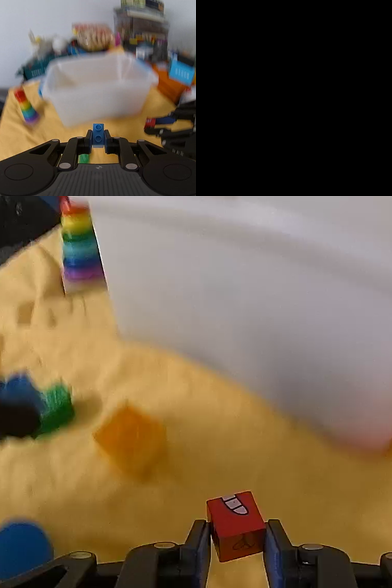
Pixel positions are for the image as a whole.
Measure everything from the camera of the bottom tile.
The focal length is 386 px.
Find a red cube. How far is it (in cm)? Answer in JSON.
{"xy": [236, 524], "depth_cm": 12.3}
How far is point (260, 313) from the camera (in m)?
0.205
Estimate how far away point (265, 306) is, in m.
0.200
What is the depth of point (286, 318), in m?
0.198
